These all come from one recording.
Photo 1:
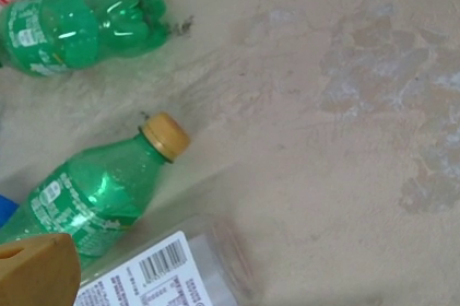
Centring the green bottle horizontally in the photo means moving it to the right.
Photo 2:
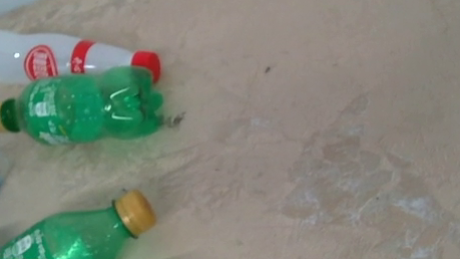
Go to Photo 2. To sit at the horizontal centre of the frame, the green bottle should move right.
